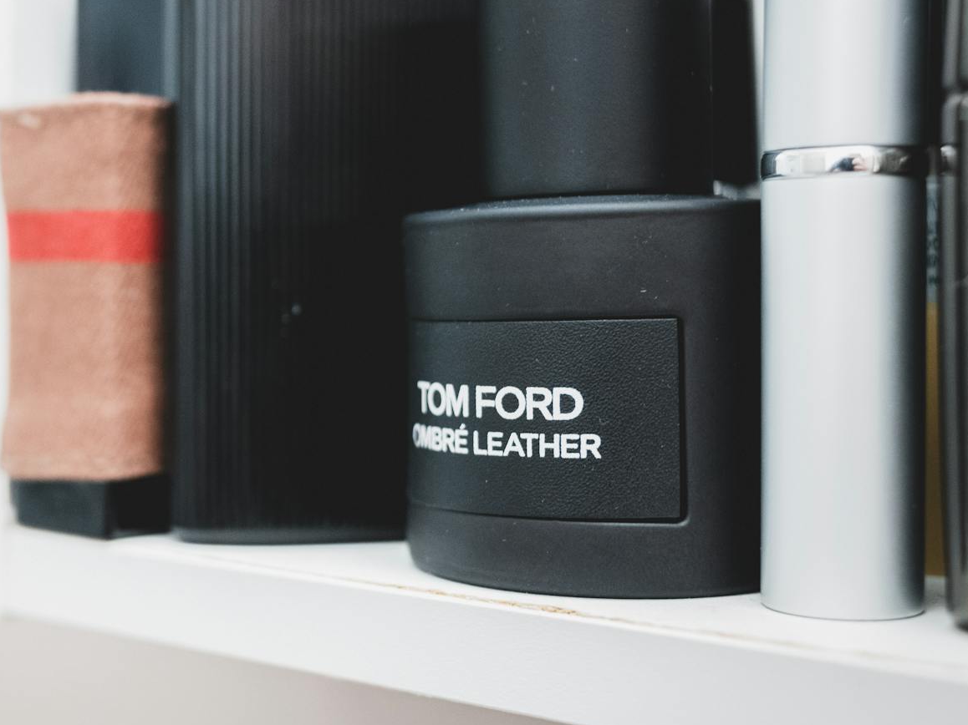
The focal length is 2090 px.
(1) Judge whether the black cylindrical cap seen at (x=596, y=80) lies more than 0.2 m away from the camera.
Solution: yes
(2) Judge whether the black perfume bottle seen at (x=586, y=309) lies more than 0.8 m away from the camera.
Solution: no
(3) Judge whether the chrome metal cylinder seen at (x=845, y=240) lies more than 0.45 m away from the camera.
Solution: no
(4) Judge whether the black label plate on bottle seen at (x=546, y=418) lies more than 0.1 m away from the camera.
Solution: yes
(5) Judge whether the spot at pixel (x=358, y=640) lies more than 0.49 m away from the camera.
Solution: no
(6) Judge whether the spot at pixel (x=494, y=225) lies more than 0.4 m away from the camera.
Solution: no
